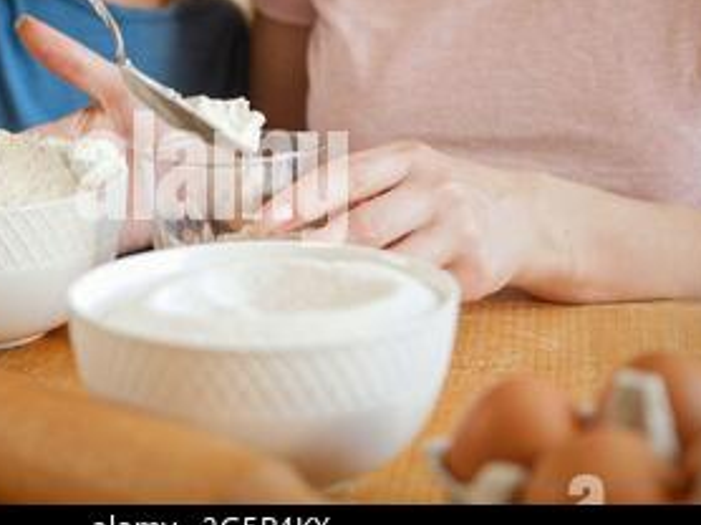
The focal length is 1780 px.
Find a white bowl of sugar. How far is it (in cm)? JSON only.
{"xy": [273, 344], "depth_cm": 59.5}
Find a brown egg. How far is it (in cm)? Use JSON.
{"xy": [601, 473], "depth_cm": 55.8}
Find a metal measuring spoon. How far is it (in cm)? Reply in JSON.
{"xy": [132, 74], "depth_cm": 83.3}
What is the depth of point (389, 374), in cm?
60.7
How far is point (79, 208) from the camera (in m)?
0.768
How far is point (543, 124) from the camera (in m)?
1.028
